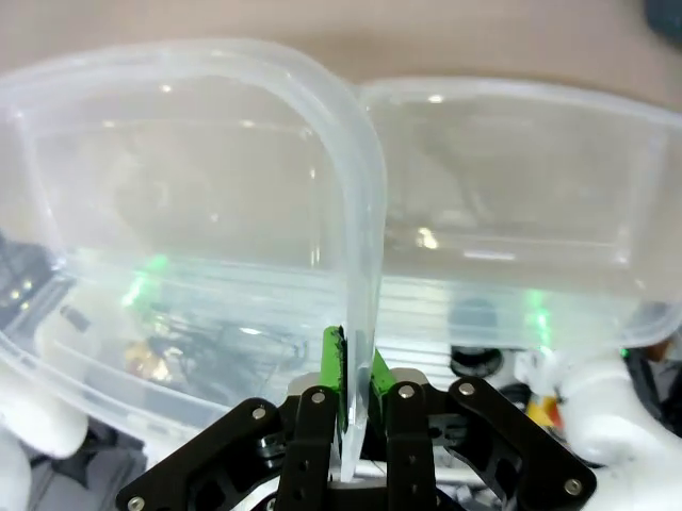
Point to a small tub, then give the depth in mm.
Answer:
<512, 96>, 279 millimetres
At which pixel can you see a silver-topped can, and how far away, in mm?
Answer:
I'd need a view that shows the silver-topped can, and this one doesn't.
